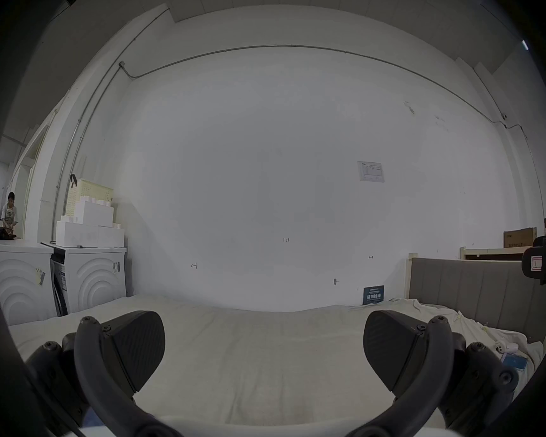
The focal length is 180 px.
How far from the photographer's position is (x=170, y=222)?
1.21 meters

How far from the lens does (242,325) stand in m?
0.81

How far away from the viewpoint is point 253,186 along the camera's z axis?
4.037 feet

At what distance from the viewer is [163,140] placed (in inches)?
51.75

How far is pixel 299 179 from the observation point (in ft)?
4.04

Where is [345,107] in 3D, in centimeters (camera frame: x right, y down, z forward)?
(65.2, -98.1, 132.0)

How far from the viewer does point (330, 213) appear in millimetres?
1195

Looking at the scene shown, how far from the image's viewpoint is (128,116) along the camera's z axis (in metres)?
1.40

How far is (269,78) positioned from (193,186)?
48.74 inches

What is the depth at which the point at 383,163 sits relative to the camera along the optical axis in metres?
1.24

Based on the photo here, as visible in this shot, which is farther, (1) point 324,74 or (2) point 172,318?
(1) point 324,74

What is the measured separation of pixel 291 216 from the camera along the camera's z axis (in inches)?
47.13

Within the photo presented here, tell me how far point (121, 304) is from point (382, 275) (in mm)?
1775

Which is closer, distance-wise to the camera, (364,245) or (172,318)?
(172,318)

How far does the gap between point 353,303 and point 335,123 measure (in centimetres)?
139.1

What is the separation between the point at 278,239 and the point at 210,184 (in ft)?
2.07

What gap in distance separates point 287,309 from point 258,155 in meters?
1.10

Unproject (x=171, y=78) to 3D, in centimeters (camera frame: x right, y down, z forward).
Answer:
(-115.0, -165.3, 144.9)

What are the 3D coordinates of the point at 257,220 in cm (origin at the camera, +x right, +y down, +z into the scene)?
(-10.5, 1.4, 119.7)

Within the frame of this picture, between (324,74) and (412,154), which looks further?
(324,74)

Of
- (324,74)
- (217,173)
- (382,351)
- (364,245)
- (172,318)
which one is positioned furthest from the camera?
(324,74)

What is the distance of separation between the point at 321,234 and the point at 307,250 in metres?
0.14

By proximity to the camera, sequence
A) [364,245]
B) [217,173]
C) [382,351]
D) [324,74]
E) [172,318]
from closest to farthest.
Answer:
1. [382,351]
2. [172,318]
3. [364,245]
4. [217,173]
5. [324,74]
